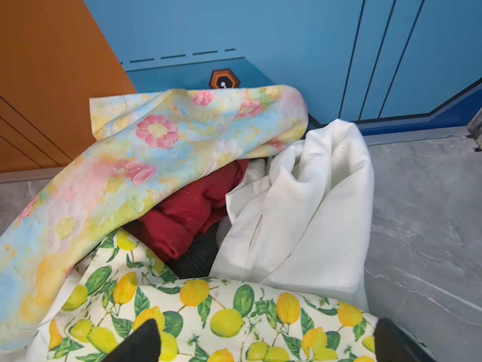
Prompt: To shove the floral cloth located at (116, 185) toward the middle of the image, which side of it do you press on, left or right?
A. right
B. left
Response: B. left

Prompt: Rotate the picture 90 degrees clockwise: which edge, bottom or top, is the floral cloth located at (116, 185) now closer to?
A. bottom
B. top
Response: B. top

